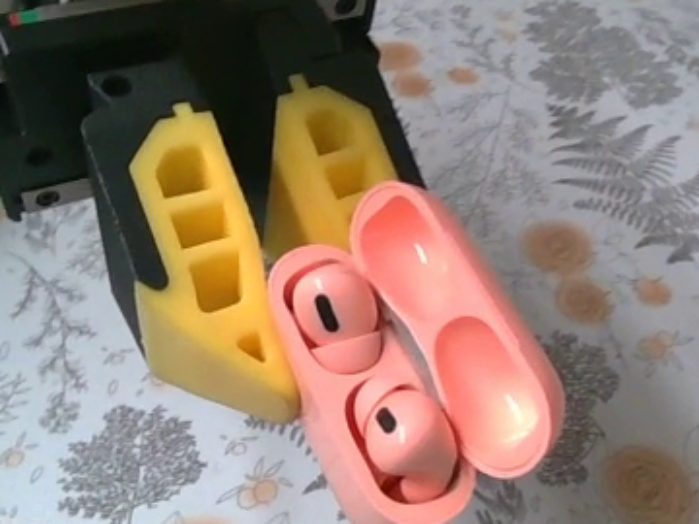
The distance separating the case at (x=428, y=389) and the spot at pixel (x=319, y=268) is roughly 33 mm.
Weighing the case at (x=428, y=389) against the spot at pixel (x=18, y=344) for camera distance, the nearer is the case at (x=428, y=389).
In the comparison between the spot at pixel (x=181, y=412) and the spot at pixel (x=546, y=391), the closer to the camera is the spot at pixel (x=546, y=391).
